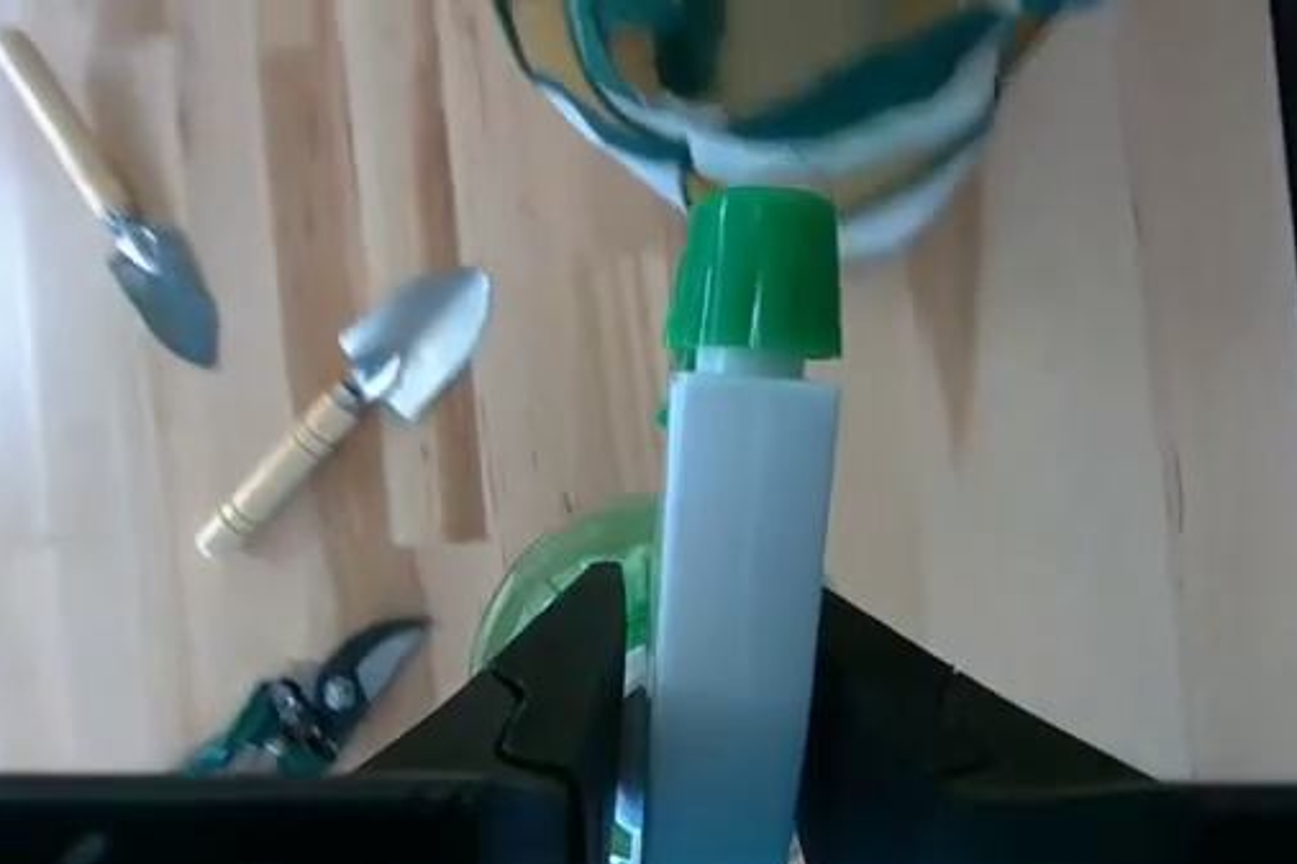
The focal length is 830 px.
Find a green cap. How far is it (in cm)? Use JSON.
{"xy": [754, 290], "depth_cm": 7.5}
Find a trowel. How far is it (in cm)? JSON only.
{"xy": [408, 347], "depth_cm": 36.1}
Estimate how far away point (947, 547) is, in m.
0.32
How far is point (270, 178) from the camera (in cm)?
37.4
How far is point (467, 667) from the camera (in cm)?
36.1
